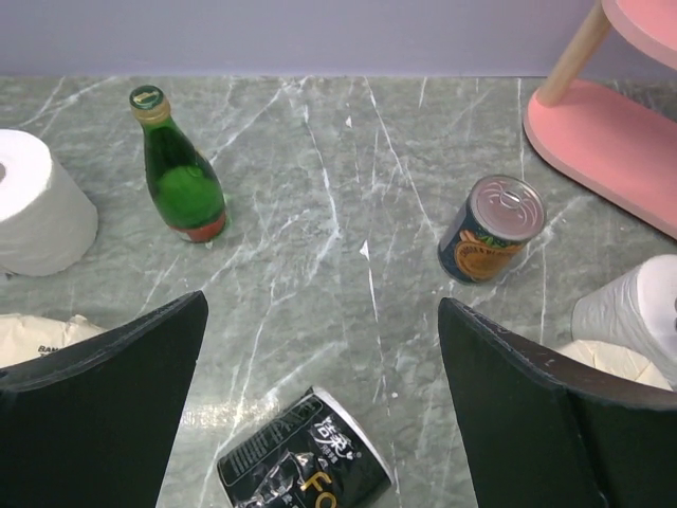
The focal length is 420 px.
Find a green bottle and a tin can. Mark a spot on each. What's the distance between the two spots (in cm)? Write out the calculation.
Green bottle: pixel (182, 180), depth ≈ 37.7 cm
Tin can: pixel (501, 214), depth ≈ 38.7 cm
Difference across the image ≈ 29.7 cm
Depth difference = 38.7 - 37.7 = 1.0 cm
Straight-line distance = √(difference across the image² + depth difference²) = √(29.7² + 1.0²) = 29.7 cm
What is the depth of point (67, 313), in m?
0.419
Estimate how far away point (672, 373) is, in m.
0.347
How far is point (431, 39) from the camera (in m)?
0.573
